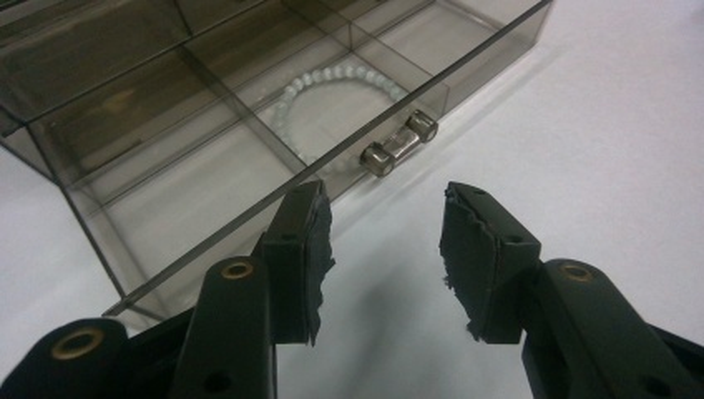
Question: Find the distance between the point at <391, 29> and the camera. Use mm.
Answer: About 207mm

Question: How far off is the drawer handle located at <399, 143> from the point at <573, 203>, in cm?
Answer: About 7.3cm

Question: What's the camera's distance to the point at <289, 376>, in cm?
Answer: About 11.4cm

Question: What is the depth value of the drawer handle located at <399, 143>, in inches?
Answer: About 5.7in

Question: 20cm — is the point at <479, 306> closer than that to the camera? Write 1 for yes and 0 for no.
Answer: 1

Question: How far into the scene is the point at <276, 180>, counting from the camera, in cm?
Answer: About 15.5cm

